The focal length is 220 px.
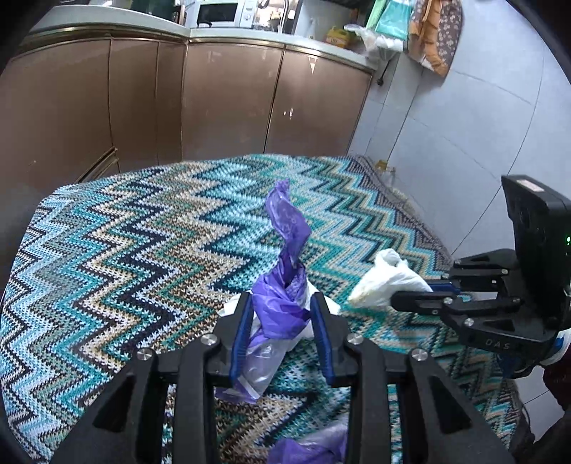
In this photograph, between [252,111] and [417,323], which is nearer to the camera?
[417,323]

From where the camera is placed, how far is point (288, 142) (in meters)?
1.06

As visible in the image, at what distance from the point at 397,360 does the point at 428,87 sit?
106.1 centimetres

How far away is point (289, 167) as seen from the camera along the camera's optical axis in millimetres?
331

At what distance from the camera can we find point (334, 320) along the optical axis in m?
0.09

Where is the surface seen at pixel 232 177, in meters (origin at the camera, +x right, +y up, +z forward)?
(-0.068, 0.085, 0.284)

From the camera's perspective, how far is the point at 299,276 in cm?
11.8

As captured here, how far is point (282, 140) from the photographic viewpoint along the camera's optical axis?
41.21 inches

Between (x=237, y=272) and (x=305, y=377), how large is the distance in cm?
10.3

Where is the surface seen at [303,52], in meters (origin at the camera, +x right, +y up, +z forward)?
(0.093, 0.845, 0.715)

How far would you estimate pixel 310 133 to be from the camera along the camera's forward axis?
1.03 metres

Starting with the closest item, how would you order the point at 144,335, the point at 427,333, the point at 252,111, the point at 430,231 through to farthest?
the point at 144,335
the point at 427,333
the point at 430,231
the point at 252,111

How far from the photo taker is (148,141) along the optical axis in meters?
0.61

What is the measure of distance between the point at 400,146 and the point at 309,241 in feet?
3.07

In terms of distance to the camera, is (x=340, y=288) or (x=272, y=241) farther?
(x=272, y=241)

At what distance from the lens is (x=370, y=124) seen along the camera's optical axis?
0.89 metres

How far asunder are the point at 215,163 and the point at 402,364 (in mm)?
314

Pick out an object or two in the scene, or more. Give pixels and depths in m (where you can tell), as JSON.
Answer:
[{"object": "crumpled purple plastic bag", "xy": [287, 228], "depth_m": 0.113}, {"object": "microwave", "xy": [221, 14]}, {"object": "tiled wall", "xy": [446, 125], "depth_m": 0.572}, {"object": "zigzag-patterned tablecloth", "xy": [142, 249], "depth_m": 0.177}]
